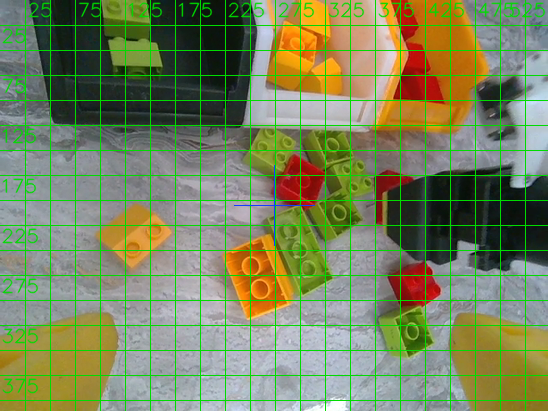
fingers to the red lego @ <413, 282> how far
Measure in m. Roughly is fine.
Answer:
0.22 m
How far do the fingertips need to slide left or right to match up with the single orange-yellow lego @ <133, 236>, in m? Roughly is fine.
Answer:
Left 0.09 m
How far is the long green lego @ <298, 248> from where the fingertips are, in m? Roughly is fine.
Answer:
0.17 m
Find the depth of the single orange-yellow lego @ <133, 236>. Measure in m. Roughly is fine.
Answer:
0.19 m
